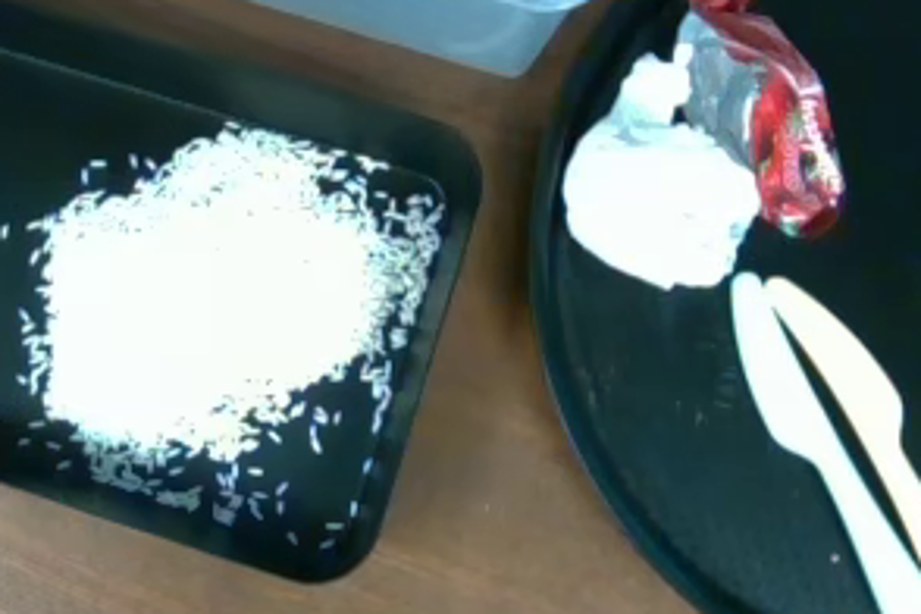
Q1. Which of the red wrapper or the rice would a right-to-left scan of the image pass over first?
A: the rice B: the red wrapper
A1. B

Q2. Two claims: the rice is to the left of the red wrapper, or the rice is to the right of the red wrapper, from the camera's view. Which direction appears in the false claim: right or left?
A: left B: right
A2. B

